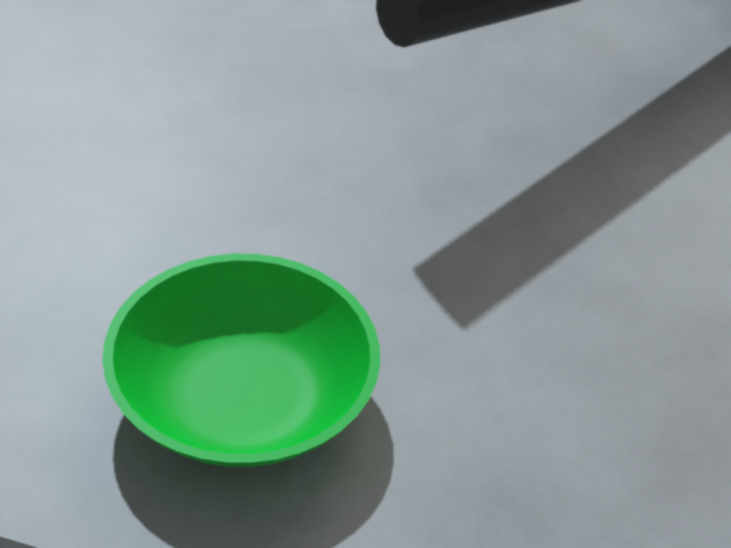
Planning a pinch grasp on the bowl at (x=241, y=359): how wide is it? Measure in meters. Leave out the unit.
0.081
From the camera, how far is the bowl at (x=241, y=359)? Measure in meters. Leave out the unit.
0.620
